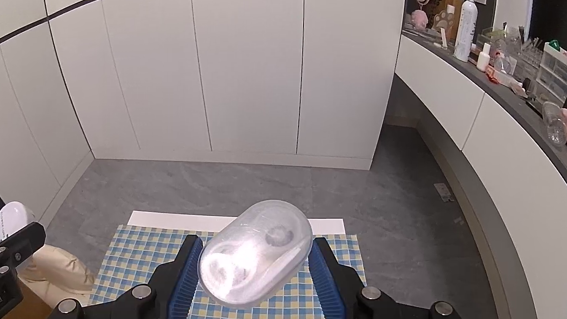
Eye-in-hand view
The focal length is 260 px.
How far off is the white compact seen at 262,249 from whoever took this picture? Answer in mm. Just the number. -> 109
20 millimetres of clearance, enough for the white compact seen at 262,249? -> nope
